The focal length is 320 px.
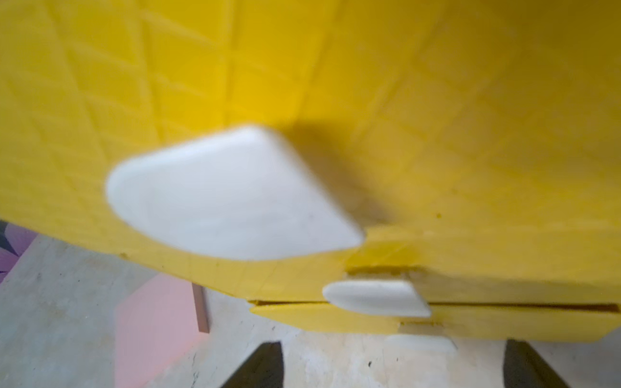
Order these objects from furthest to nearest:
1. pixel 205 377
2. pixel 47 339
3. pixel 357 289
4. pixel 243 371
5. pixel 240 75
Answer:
pixel 47 339 → pixel 205 377 → pixel 357 289 → pixel 243 371 → pixel 240 75

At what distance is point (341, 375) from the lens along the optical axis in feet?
0.723

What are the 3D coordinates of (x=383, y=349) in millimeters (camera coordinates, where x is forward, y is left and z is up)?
(213, -50, -97)

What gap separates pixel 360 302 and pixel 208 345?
0.640ft

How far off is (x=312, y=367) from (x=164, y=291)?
17.2cm

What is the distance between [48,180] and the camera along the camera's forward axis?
90mm

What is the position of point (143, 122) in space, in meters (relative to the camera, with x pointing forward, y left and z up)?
(0.061, 0.027, 0.012)

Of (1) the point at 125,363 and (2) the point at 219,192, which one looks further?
(1) the point at 125,363

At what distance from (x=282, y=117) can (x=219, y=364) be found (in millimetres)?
265

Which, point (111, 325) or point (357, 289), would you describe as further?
point (111, 325)

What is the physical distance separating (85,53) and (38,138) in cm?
3.0

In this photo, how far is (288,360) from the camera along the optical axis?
246mm

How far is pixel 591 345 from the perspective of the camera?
0.154m

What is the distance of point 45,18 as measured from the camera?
0.051 meters

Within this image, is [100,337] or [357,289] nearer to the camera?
[357,289]

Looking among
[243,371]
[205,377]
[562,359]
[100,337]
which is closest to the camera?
[243,371]

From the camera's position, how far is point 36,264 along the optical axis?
1.559 ft

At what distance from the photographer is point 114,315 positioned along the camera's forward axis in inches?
14.19

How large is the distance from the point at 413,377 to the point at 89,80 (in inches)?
8.29

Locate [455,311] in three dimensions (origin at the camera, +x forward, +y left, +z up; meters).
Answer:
(0.136, -0.066, -0.049)

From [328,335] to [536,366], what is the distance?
0.580ft

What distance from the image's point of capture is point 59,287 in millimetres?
428

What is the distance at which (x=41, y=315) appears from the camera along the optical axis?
1.366 feet
